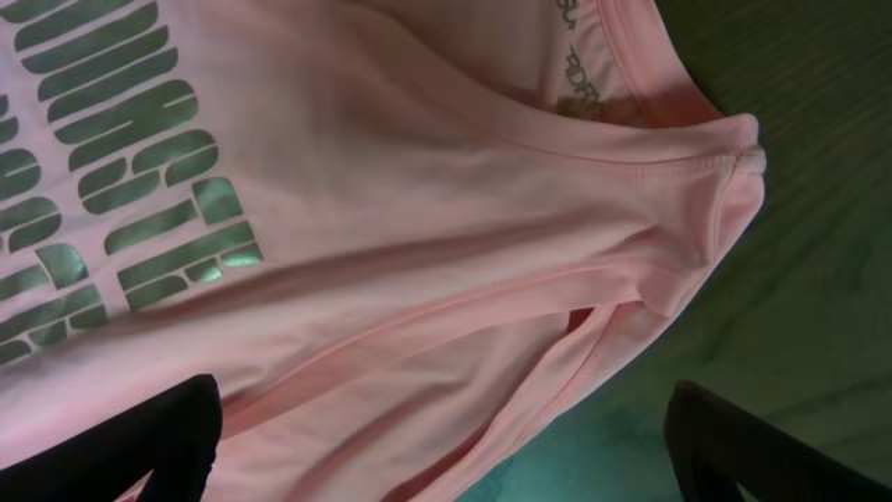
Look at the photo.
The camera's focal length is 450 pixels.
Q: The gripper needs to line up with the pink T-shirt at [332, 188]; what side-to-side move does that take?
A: left 1.9 in
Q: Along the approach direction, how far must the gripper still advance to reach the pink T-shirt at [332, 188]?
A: roughly 4.6 in
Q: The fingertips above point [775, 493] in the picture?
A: yes
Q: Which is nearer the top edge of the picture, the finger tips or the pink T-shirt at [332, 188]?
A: the pink T-shirt at [332, 188]
